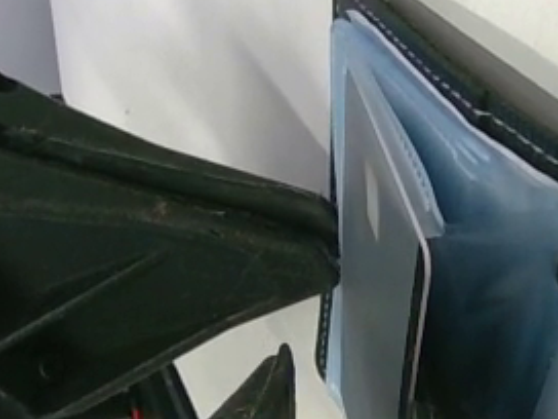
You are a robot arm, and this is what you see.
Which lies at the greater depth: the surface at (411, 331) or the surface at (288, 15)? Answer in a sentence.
Of the surface at (411, 331) and the surface at (288, 15), the more distant from the viewpoint is the surface at (288, 15).
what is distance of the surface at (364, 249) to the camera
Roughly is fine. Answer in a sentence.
From the lens, the surface at (364, 249) is about 6 inches away.
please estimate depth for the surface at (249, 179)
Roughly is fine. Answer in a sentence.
Along the camera's viewing axis, the surface at (249, 179) is 7 inches out.
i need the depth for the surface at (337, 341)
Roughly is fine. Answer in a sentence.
The picture puts the surface at (337, 341) at a depth of 7 inches.
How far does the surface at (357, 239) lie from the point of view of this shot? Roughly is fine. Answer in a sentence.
Relative to the camera, the surface at (357, 239) sits at a depth of 6 inches.
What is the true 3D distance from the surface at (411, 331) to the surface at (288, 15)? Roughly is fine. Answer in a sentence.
Taking depth into account, the surface at (411, 331) and the surface at (288, 15) are 4 inches apart.
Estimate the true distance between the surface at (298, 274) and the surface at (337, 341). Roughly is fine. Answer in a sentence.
distance from the surface at (298, 274) to the surface at (337, 341) is roughly 1 inch
